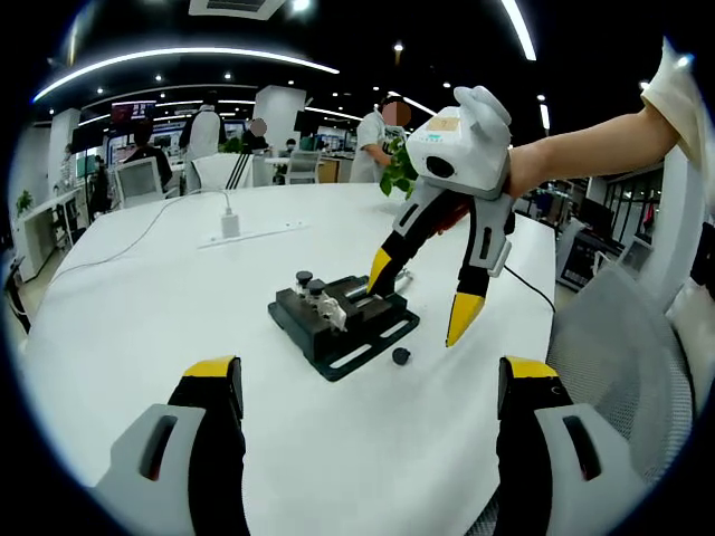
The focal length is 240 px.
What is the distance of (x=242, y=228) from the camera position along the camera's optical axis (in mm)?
522

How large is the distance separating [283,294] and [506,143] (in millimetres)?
254

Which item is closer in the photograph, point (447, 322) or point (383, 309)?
point (383, 309)

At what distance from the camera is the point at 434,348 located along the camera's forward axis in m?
0.259

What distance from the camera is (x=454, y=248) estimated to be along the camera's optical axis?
1.945 ft

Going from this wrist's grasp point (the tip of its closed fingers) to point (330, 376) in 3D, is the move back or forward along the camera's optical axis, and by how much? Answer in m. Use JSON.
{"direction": "forward", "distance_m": 0.085}

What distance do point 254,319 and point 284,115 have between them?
5.725m

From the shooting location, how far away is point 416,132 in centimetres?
15.5

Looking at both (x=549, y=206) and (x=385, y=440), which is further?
(x=549, y=206)

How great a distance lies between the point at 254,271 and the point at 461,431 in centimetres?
36.1

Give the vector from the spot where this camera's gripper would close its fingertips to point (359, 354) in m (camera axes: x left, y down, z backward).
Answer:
(0.011, 0.042, -0.122)

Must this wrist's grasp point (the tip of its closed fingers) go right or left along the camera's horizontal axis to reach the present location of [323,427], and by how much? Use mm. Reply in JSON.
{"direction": "left", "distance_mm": 39}

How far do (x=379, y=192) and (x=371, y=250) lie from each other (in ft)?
2.689

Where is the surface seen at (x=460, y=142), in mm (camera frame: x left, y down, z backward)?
(-62, -78, -133)

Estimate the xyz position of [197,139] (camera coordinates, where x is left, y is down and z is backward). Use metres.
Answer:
(1.514, -1.084, -1.503)

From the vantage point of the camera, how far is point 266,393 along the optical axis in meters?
0.174

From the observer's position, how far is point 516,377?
78 millimetres

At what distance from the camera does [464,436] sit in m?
0.154

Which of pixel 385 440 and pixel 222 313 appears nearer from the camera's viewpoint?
pixel 385 440

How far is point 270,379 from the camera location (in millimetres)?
190

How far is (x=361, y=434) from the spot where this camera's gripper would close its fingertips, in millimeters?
93

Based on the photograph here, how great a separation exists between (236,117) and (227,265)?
675.0cm

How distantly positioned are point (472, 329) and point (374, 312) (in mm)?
145

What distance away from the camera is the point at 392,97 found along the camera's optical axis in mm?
1503

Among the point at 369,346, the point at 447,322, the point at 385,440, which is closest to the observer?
the point at 385,440

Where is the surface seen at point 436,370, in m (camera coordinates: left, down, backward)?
(-0.076, 0.119, -0.229)

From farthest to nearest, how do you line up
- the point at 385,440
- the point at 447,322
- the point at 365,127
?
1. the point at 365,127
2. the point at 447,322
3. the point at 385,440
